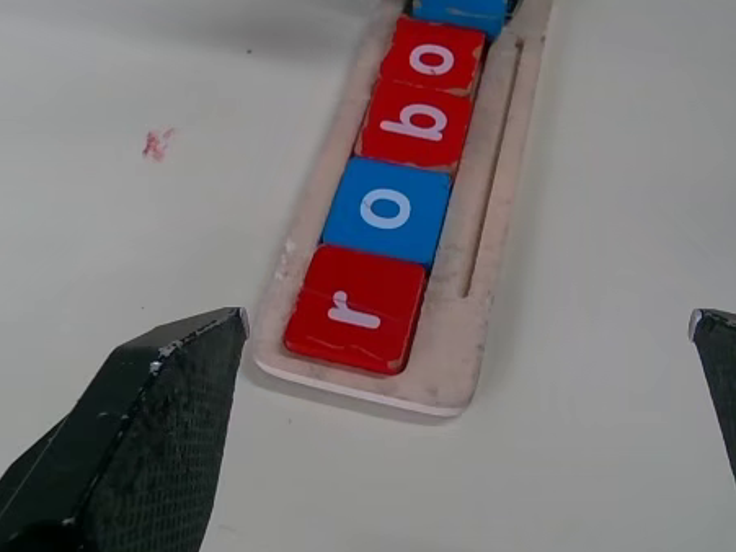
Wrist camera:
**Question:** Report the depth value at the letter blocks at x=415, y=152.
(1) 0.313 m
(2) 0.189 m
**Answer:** 2

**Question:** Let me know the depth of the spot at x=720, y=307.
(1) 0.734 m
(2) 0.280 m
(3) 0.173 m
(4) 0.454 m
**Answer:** 3

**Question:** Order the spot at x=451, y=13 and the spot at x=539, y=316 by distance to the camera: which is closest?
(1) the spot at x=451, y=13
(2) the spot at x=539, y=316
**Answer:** 2

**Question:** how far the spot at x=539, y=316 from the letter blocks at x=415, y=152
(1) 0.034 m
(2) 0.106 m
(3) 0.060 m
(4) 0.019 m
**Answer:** 3

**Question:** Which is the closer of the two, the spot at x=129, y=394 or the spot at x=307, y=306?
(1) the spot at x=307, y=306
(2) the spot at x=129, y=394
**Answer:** 2

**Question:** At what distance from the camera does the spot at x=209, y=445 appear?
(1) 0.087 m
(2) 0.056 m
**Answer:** 1

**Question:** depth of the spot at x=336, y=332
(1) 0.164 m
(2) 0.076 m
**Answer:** 1

